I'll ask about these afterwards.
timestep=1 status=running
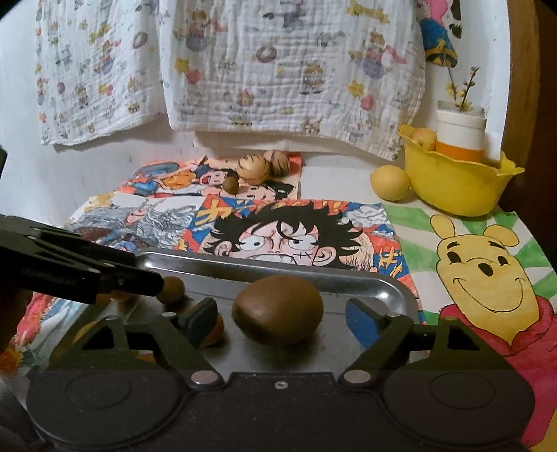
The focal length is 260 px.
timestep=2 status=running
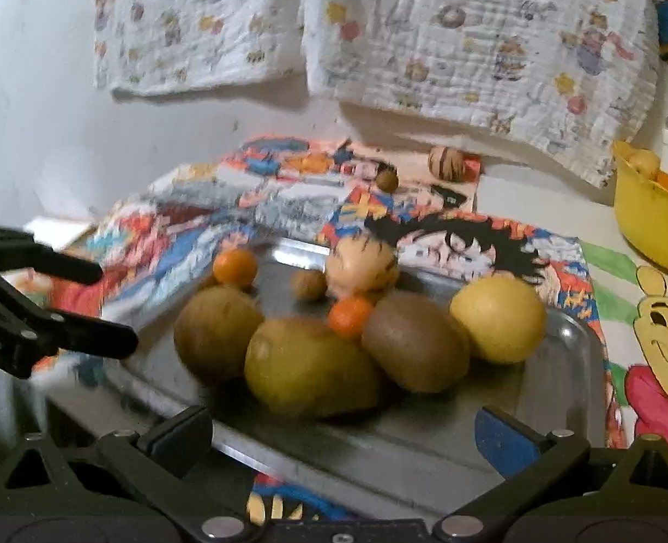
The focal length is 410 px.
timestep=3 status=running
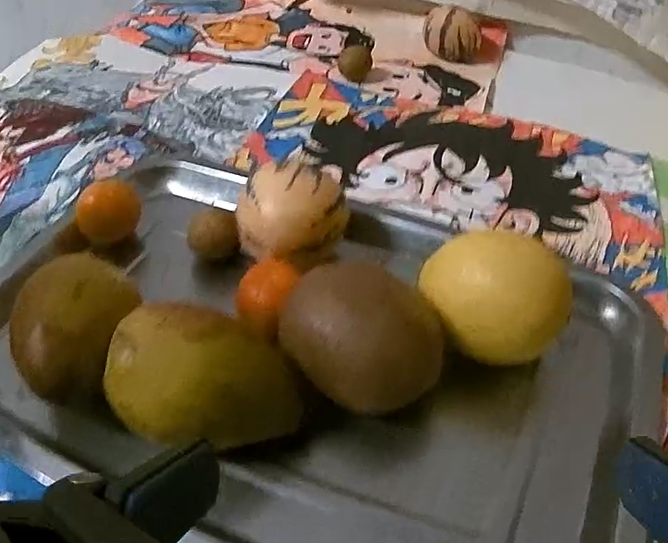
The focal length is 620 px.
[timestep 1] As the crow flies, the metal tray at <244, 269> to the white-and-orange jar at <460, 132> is 33.6 centimeters.
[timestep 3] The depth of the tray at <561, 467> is 21.5 centimeters.
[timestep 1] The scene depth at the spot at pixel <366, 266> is 25.9 centimeters.
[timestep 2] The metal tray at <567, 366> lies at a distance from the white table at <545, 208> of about 29.3 centimeters.
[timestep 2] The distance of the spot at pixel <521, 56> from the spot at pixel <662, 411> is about 43.1 centimeters.
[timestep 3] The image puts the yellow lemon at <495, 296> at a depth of 23.0 centimeters.
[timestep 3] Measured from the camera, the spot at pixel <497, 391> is 24.5 centimeters away.
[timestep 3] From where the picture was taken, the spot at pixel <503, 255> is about 23.7 centimeters away.
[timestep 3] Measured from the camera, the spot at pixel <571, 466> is 21.5 centimeters away.
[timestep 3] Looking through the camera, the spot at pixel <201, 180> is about 35.1 centimeters away.
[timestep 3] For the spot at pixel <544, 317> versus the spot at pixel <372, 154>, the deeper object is the spot at pixel <372, 154>.
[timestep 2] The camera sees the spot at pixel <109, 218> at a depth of 42.2 centimeters.
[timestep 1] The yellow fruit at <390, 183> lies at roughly 35.5 centimeters from the camera.
